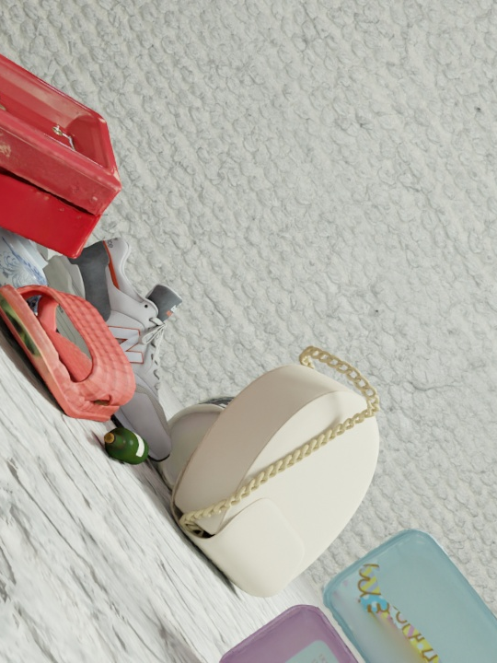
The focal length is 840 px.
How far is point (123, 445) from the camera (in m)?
0.66
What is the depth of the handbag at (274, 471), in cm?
80.5
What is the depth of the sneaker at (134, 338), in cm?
85.6
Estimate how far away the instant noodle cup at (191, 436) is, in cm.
92.1
